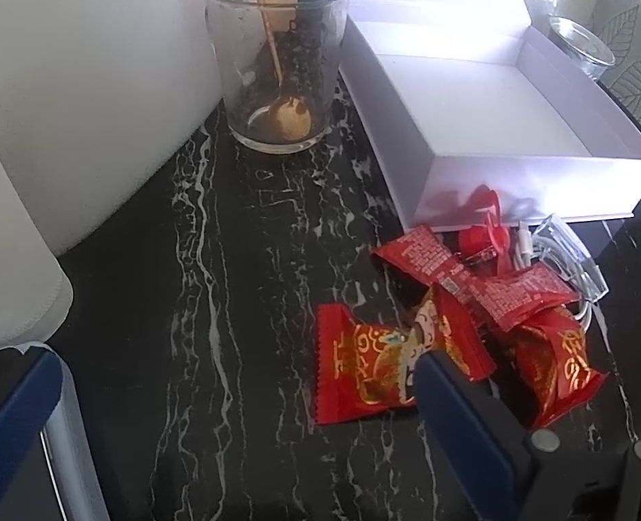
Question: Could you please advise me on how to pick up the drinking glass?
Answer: Gently, keeping it upright.

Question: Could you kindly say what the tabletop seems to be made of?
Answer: It seems to be made of black marble or a marble-look material with white veins.

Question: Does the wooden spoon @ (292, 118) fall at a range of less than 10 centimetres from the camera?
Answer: no

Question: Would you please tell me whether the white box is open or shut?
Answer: The white box is open.

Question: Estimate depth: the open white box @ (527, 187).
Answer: 22.9 centimetres

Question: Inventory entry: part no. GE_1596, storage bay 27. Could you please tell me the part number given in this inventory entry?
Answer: The part number is GE_1596.

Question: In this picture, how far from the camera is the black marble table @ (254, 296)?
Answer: 21.0 centimetres

